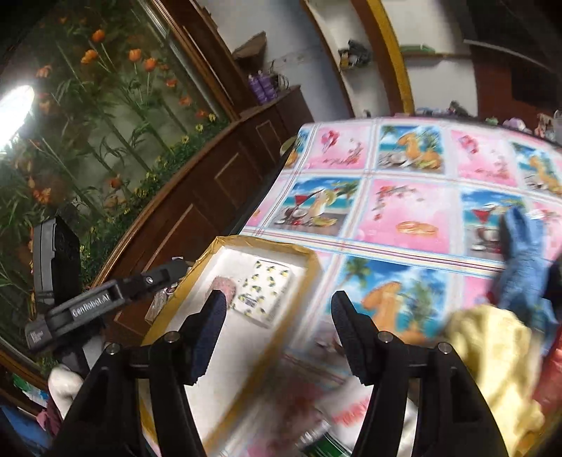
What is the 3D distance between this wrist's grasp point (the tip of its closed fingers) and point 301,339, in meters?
0.110

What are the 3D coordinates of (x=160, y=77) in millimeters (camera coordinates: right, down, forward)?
(-614, -837, 771)

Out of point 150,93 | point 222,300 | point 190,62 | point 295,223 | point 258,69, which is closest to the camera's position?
point 222,300

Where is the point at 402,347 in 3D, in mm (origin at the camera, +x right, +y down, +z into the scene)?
(48, 42, 65)

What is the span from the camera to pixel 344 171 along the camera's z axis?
353 millimetres

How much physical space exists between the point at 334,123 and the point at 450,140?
256mm

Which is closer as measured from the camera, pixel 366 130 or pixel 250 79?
pixel 366 130

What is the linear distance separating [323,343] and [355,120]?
434 millimetres

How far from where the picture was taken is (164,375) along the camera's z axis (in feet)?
0.174

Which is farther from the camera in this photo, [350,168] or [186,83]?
[186,83]

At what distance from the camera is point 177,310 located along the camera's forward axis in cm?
29.3

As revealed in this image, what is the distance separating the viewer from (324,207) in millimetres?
324

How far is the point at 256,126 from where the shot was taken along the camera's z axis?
3.886 feet

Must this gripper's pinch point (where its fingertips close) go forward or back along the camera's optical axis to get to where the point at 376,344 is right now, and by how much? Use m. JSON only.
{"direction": "back", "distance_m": 0.058}

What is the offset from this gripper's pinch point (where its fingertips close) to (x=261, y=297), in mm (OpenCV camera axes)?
(-20, 30, 106)

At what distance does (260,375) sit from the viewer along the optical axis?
168 mm

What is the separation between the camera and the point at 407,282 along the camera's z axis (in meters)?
0.196

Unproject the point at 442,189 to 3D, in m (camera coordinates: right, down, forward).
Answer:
(0.235, -0.070, 0.240)

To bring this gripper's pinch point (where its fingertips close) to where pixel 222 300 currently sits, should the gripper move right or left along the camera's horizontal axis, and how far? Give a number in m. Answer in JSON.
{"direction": "left", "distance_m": 0.031}

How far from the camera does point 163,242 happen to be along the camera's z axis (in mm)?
883

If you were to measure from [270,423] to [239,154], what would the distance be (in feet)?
4.087

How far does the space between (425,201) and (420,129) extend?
18.4 cm

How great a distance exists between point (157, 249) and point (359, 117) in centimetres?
141.2

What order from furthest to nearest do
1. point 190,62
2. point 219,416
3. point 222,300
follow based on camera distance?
1. point 190,62
2. point 219,416
3. point 222,300

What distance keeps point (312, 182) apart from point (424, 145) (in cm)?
22.3

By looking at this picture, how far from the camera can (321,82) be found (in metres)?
1.212

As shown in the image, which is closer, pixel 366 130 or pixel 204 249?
pixel 366 130
